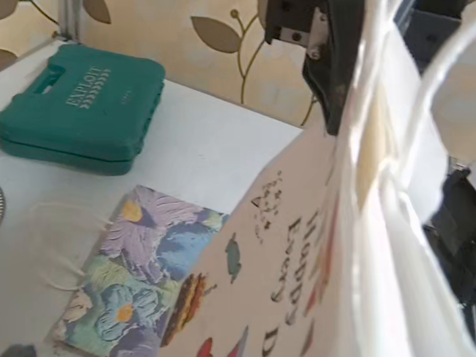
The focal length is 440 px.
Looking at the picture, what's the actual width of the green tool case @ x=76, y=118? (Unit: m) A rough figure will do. 0.19 metres
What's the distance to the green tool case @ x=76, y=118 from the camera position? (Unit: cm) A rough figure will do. 61 centimetres
